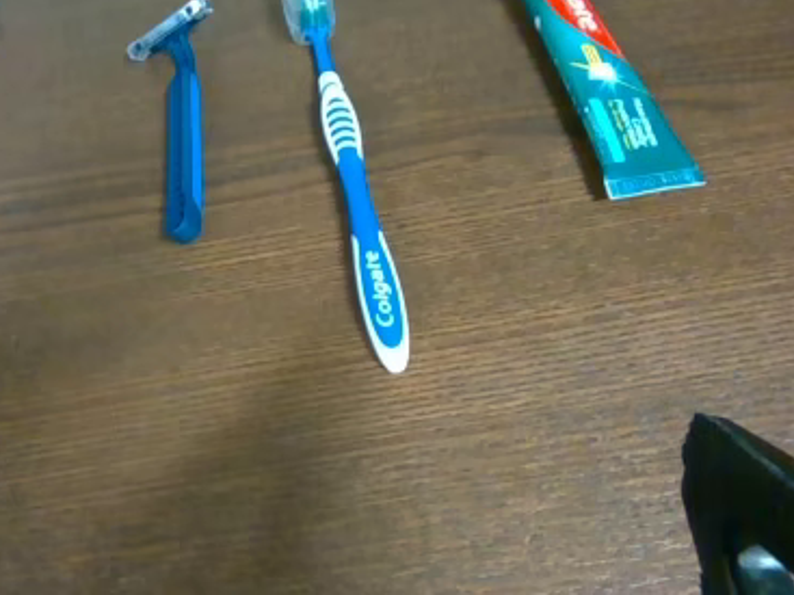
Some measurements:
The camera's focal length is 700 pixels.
[INFO] the toothpaste tube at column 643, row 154 left-right offset from the fingertips (mm): right: 115
[INFO] the toothbrush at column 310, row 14 from gripper fingertips (mm): 240
[INFO] end effector approach distance the toothpaste tube (mm): 158
